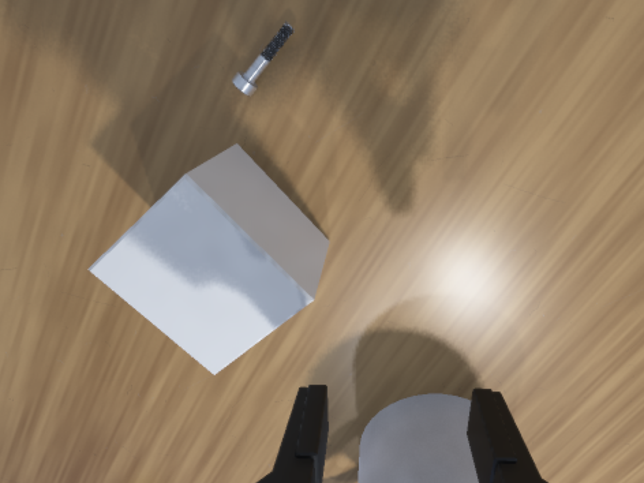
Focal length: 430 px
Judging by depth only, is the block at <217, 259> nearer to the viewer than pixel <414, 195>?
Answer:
yes
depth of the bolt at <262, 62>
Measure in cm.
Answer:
roughly 16.9cm
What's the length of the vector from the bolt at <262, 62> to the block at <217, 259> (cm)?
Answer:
roughly 7.9cm
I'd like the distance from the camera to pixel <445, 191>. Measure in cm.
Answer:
roughly 18.6cm
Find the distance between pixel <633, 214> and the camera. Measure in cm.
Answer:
roughly 17.9cm
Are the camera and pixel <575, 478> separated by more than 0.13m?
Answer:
yes
